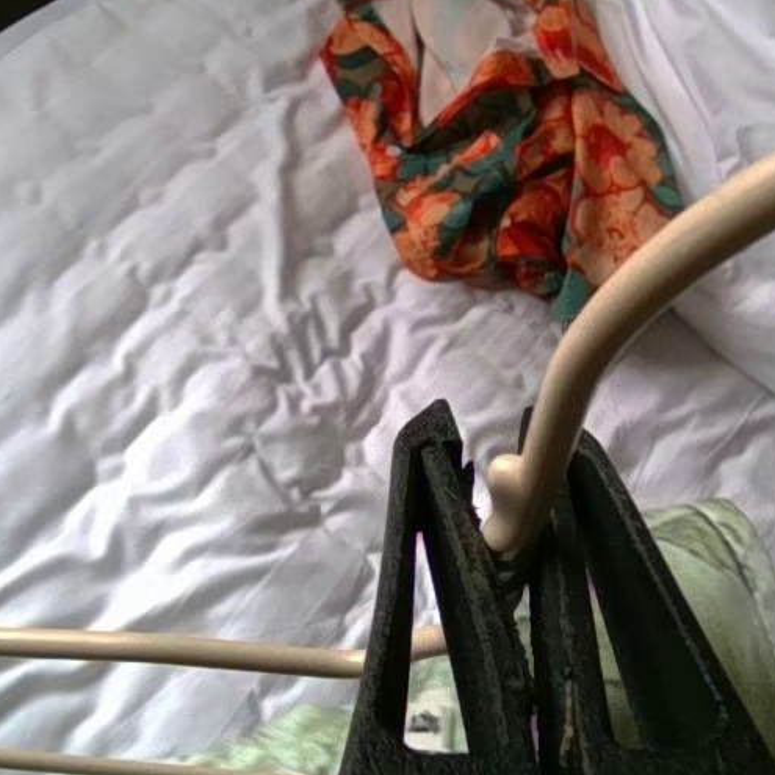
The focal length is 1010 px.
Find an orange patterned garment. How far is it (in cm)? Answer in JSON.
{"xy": [508, 135], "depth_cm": 78.3}
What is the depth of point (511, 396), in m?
0.795
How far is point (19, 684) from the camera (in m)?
0.599
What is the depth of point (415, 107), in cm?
86.4
